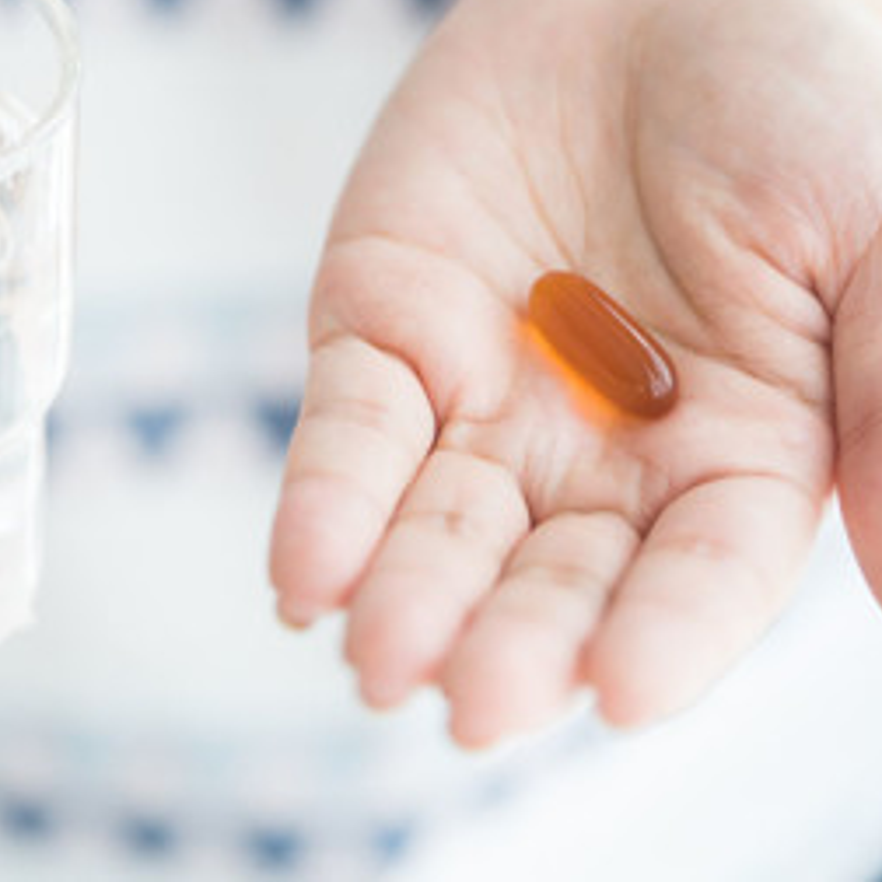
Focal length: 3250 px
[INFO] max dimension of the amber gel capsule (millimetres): 24
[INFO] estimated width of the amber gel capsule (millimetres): 11
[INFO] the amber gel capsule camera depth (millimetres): 411
